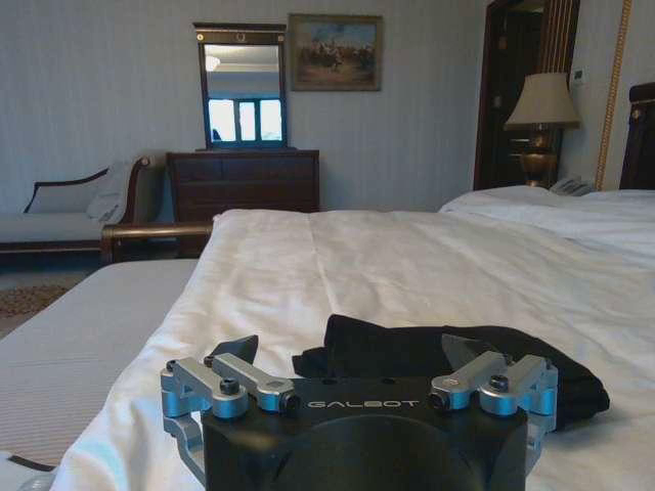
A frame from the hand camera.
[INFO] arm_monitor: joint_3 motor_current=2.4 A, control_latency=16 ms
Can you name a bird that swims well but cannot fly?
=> A penguin
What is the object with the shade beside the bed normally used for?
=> Lighting the room
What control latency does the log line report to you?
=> The control latency is 16 ms.
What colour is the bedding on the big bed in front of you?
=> The bedding is white.
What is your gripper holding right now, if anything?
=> Your gripper doesn't appear to be holding anything; its jaws are open.
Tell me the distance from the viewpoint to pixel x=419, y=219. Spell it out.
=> one hundred fifty-six centimetres
